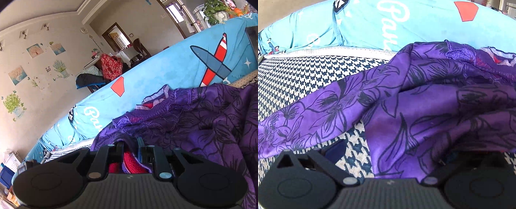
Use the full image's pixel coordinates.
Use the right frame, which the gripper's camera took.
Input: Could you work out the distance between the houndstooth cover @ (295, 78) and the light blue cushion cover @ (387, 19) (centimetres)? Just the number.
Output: 29.0
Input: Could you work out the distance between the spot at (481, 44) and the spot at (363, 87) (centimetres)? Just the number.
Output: 27.8
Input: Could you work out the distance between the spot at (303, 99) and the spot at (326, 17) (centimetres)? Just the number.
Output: 26.7
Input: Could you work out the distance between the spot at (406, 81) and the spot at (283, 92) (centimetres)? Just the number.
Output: 32.0
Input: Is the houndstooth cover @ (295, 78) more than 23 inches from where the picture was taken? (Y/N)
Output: N
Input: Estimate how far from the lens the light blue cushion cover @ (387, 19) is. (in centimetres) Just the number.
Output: 28.6
